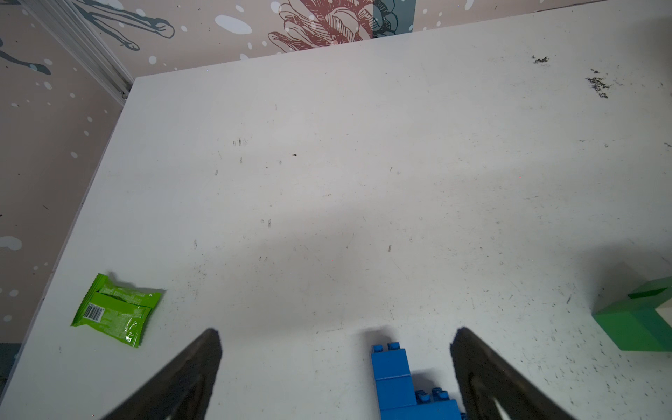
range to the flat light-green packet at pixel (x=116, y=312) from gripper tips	11.8 in
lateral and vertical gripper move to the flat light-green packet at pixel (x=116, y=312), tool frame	left: 9.5 in, down: 5.1 in
